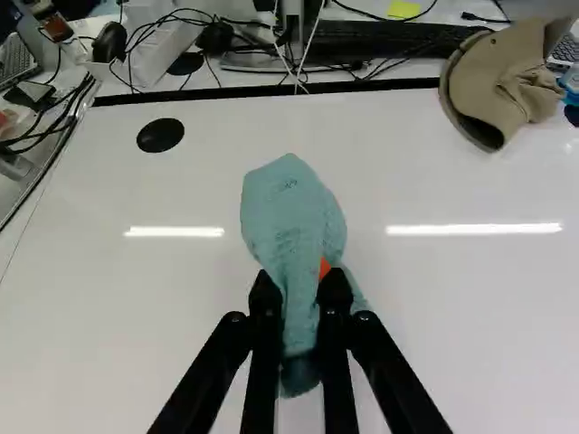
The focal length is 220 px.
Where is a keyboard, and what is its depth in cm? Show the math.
Pixel: (338, 40)
Edges: (312, 40), (463, 40)
Size in pixels = 463 - 312 = 151 px
Actual size ≈ 31.3 cm
Depth = focal length × actual size / size in pixels = 220 × 31.3 / 151 = 45.6 cm
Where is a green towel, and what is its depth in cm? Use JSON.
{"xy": [292, 217], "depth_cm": 13.4}
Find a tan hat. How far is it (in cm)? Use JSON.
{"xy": [498, 88], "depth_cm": 37.4}
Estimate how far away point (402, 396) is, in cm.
8.5
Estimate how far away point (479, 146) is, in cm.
35.4
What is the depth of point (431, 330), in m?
0.24
